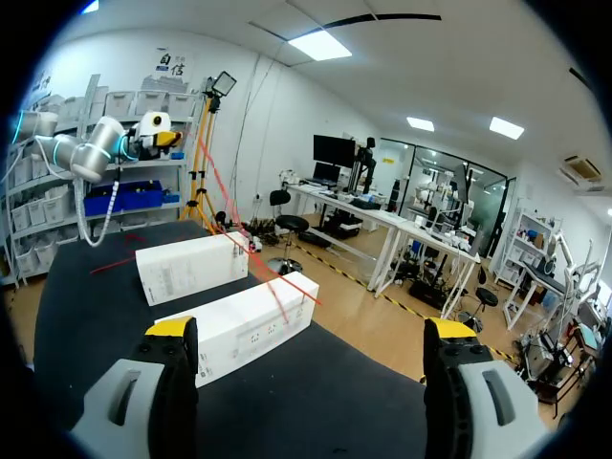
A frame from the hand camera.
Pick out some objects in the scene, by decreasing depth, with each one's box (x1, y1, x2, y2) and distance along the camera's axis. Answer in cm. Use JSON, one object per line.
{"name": "black monitor", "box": [314, 163, 340, 183], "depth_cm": 259.5}
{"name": "black monitor", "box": [314, 135, 356, 168], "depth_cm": 233.0}
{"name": "black stool", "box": [267, 189, 309, 275], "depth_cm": 184.6}
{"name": "yellow tripod", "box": [181, 97, 219, 234], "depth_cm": 169.5}
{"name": "white table", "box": [288, 185, 405, 291], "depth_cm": 168.5}
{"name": "white table", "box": [375, 221, 480, 318], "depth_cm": 153.6}
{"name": "black monitor", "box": [453, 164, 469, 204], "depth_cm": 147.7}
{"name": "white cardboard box", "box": [136, 232, 249, 306], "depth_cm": 33.9}
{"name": "white cardboard box", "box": [156, 272, 318, 387], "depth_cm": 23.1}

